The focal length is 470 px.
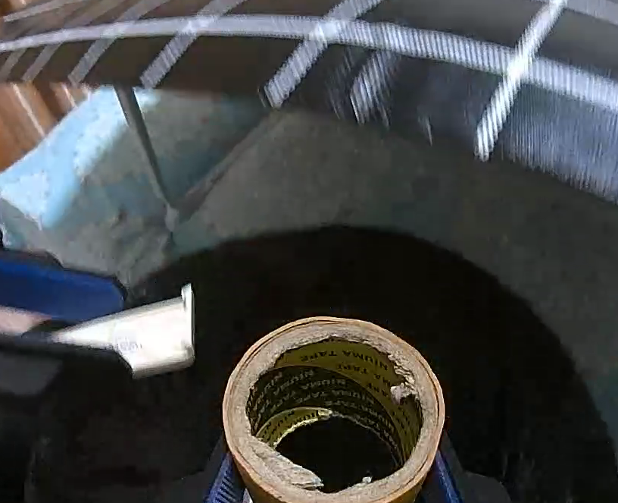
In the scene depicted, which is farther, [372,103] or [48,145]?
[48,145]

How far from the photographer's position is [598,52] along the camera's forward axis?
3.35 inches

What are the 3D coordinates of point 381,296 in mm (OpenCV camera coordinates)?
(30, 19, 193)

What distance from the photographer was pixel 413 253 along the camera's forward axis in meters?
0.19

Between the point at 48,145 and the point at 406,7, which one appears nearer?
the point at 406,7

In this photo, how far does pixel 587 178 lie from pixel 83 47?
183 mm

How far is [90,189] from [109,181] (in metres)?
0.03

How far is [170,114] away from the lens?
2.021ft

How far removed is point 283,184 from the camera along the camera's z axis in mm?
483

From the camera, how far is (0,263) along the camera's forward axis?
127 millimetres

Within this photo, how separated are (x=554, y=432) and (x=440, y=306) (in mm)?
65

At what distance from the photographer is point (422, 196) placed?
16.50 inches

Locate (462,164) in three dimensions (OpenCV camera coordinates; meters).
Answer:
(0.145, -0.087, 0.427)

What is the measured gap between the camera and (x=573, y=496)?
0.11 m

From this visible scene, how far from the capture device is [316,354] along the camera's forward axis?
0.357 feet

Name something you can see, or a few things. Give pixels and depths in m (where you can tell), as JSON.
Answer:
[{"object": "black bag", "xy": [532, 350], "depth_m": 0.148}, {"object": "white strip", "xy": [161, 331]}]

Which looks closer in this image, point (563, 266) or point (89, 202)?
point (563, 266)

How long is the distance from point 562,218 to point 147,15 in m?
0.35
